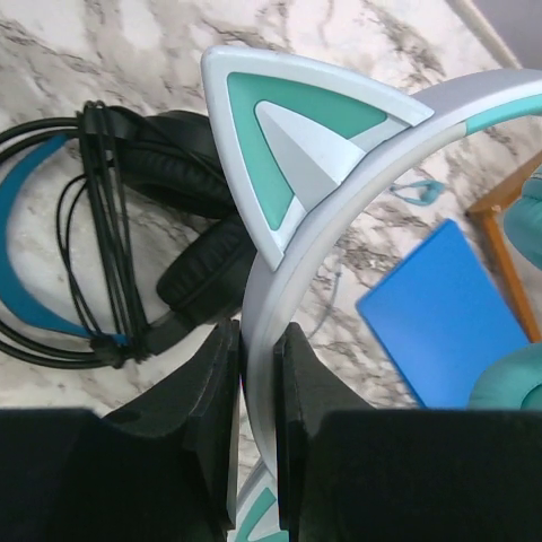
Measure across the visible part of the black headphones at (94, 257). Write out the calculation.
True size ≈ 16.8 cm
Edge pixels: (44, 120), (131, 357)
Apparent size = √((131 − 44)² + (357 − 120)²) = 252 px
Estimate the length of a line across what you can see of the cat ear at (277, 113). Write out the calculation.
True size ≈ 4.4 cm
Edge pixels: (212, 47), (343, 180)
Apparent size = √((343 − 212)² + (180 − 47)²) = 187 px
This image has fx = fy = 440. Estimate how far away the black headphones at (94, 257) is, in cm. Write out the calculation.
Depth = focal length × true size / apparent size = 440 × 16.8 / 252 = 29.3 cm
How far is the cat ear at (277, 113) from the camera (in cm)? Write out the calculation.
Depth = focal length × true size / apparent size = 440 × 4.4 / 187 = 10.4 cm
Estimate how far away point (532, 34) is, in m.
0.515
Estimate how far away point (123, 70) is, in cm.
35.1
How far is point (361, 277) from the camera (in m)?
0.451
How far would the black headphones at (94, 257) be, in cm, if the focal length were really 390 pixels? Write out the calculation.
Depth = focal length × true size / apparent size = 390 × 16.8 / 252 = 26.0 cm
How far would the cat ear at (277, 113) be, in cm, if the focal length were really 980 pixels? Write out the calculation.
Depth = focal length × true size / apparent size = 980 × 4.4 / 187 = 23.1 cm
